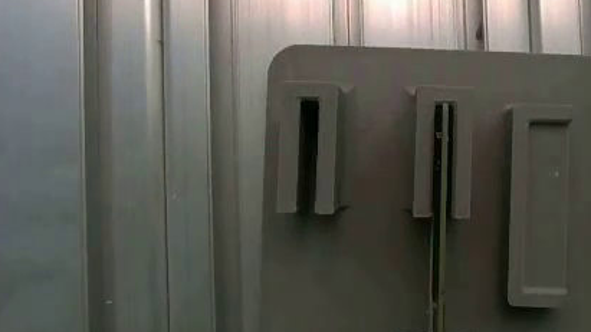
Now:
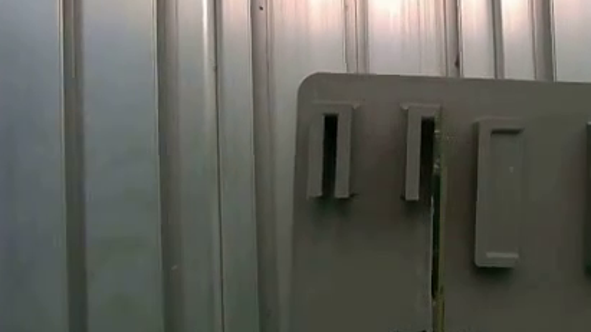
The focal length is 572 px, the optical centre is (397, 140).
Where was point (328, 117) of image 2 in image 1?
[306, 102]
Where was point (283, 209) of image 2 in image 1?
[250, 227]
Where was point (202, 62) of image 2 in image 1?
[142, 33]
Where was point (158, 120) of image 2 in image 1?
[85, 109]
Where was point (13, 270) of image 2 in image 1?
out of view
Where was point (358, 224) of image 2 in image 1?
[349, 249]
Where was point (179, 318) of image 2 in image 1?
out of view
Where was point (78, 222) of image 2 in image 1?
out of view
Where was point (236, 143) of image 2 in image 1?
[187, 139]
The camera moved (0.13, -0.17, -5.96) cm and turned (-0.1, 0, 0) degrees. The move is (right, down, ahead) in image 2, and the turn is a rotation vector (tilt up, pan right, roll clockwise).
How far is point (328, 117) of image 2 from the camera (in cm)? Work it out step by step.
Match in image 1: (306, 102)
Lens distortion: small
Without the rotation = (306, 102) rotated by (0.1, 0, 0) degrees = (306, 101)
Shift in x = 306 − 328 = -22 px
Pixels from centre = 306 − 397 = -91 px
Depth = (focal length × move right − pixels from centre × move ahead) ÷ shift = (572 × 0.13 − (-91) × (-5.96)) ÷ (-22) = (74.36 − 542.36) ÷ (-22) = -468 ÷ (-22) = 21.3 cm
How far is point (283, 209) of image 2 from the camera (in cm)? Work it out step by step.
Match in image 1: (250, 227)
Lens distortion: small
Without the rotation = (250, 227) rotated by (0.1, 0, 0) degrees = (250, 226)
Shift in x = 250 − 283 = -33 px
Pixels from centre = 250 − 397 = -147 px
Depth = (focal length × move right − pixels from centre × move ahead) ÷ shift = (572 × 0.13 − (-147) × (-5.96)) ÷ (-33) = (74.36 − 876.12) ÷ (-33) = -801.76 ÷ (-33) = 24.3 cm
